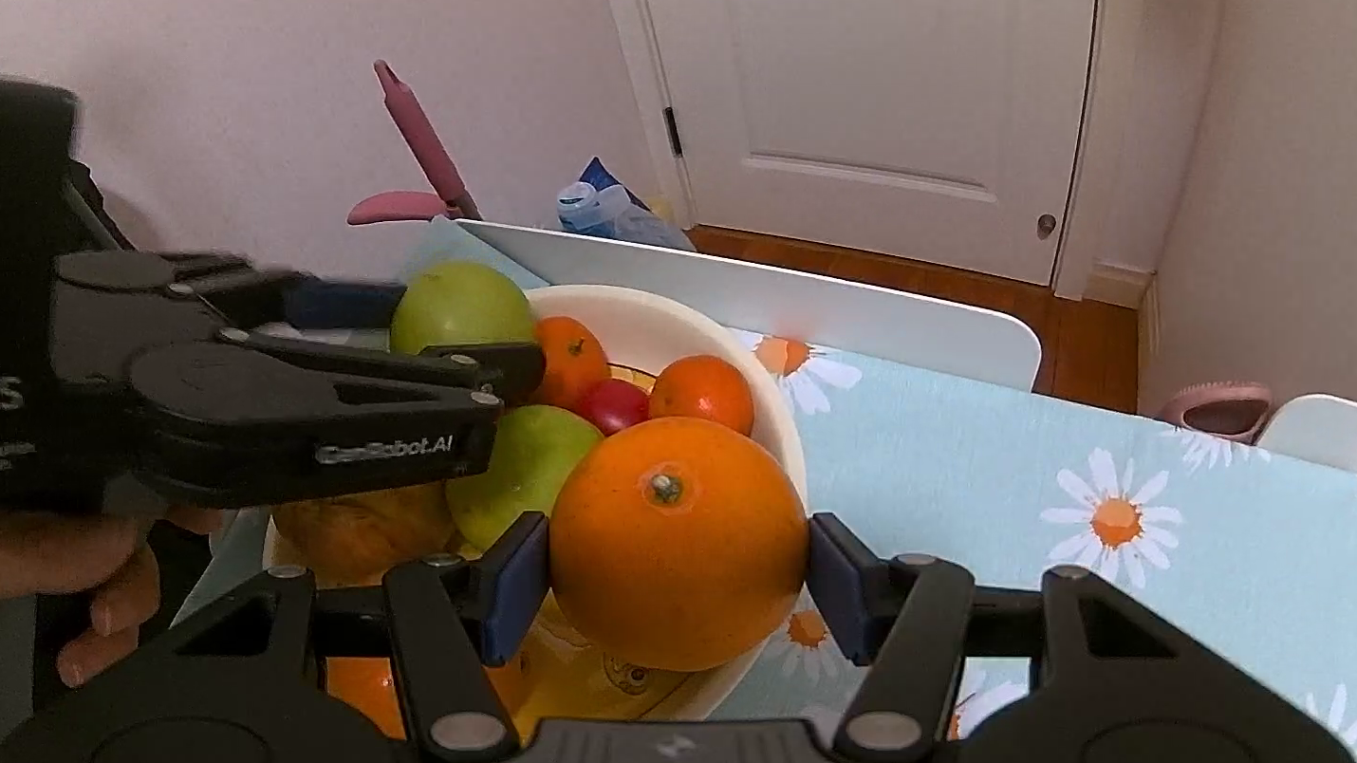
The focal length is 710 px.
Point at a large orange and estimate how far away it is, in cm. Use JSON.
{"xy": [676, 561], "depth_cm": 11.9}
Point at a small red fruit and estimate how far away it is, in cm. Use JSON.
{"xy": [613, 402], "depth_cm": 25.4}
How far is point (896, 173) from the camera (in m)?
1.212
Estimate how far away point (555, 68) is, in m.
1.089
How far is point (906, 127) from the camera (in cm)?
112.7
